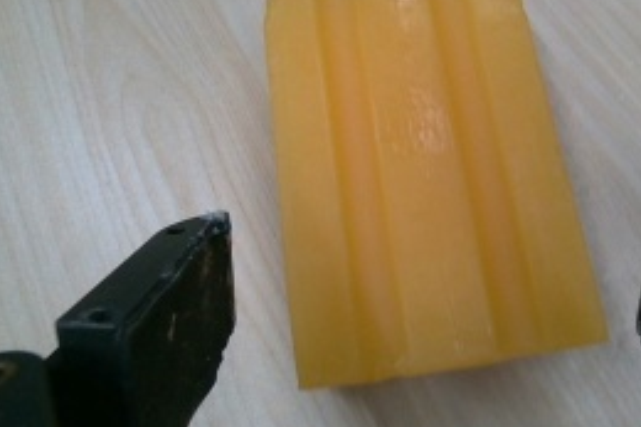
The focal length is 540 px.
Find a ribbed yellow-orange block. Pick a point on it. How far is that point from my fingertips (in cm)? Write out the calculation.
Where the fingertips would meet: pixel (426, 233), depth: about 11.2 cm
Ribbed yellow-orange block: pixel (440, 280), depth: about 12.6 cm
Ahead = object depth - fingertip depth = 12.6 - 11.2 = 1.4 cm
Right of the fingertips: about 0.4 cm
Down from the fingertips: about 1.2 cm
Total distance = sqrt(ahead^2 + right^2 + down^2) = sqrt(1.4^2 + 0.4^2 + 1.2^2) = 1.9 cm
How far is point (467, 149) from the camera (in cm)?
13.5
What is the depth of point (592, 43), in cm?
17.4
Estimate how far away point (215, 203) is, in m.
0.164
